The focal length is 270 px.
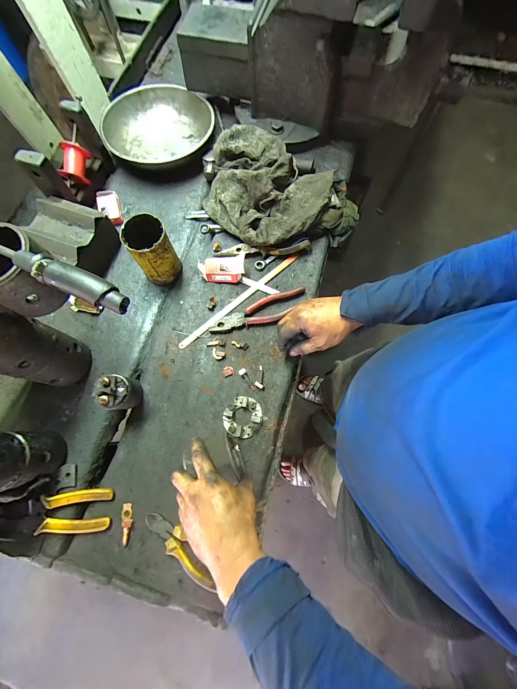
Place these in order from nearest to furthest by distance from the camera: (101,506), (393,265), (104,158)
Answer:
1. (101,506)
2. (104,158)
3. (393,265)

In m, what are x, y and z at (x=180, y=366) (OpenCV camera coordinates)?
(-0.147, 0.041, 0.505)

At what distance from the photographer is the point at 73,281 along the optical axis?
0.918 feet

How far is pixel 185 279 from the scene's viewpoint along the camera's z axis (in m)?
0.550

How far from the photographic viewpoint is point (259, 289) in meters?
0.544

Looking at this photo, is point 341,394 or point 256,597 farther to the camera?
point 341,394

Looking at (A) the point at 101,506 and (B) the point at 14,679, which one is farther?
(B) the point at 14,679

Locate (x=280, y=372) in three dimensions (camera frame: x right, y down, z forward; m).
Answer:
(0.041, 0.052, 0.500)

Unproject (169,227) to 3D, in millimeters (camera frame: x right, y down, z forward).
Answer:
(-194, -255, 580)

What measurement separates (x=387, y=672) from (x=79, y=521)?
43.8 cm

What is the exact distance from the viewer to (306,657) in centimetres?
23.0

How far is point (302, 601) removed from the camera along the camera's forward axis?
0.266 m

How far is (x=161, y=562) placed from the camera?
420 mm

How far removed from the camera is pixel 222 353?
50.4cm

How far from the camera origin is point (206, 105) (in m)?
0.624

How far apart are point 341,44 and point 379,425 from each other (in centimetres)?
63.9

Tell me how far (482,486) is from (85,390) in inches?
22.03

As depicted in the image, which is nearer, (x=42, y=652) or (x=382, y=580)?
(x=382, y=580)

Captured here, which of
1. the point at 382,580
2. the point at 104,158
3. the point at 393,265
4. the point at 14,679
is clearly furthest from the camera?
the point at 393,265

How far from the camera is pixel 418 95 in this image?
0.520m

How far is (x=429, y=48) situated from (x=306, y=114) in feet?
0.752

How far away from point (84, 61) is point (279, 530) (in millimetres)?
1669

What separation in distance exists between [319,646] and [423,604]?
6.05 inches
